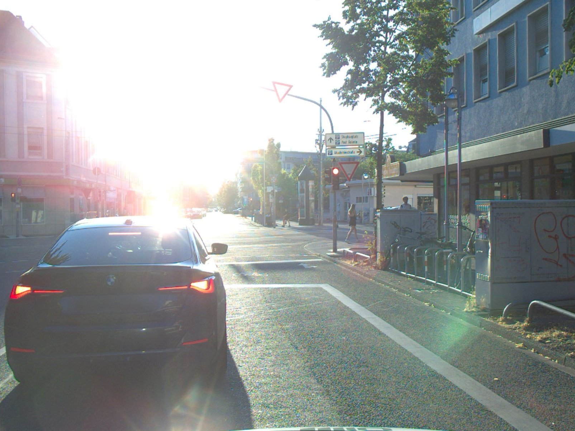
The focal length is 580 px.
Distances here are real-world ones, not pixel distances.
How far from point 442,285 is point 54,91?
36654 mm

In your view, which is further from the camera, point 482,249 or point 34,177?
point 34,177

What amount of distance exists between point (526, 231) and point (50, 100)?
127 ft

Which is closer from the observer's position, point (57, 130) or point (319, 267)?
point (319, 267)

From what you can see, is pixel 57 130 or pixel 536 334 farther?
pixel 57 130

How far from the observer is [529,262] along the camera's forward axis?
28.7 ft

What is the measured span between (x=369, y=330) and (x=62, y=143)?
38.2m

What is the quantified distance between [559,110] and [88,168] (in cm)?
4133

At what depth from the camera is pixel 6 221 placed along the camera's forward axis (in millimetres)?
39614

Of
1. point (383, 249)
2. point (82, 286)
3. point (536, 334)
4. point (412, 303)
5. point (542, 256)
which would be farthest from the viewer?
point (383, 249)

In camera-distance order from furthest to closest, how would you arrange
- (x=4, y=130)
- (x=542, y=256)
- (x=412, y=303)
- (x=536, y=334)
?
(x=4, y=130) → (x=412, y=303) → (x=542, y=256) → (x=536, y=334)

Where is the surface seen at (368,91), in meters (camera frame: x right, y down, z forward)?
(2.16, -3.17, 15.41)

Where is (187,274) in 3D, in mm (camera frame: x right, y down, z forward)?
(-806, 454, 4727)

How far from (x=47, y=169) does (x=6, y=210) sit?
370cm

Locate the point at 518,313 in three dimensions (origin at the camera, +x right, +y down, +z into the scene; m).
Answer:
(3.47, 1.40, 8.58)

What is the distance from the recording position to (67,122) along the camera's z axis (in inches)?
1671

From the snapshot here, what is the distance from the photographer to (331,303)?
1005 centimetres

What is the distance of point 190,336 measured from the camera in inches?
185

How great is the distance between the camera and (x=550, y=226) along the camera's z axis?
28.9ft

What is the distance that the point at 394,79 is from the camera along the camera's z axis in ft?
52.1

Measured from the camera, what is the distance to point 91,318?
4582 mm

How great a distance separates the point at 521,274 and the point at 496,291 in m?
0.47

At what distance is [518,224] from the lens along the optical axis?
8.71 meters
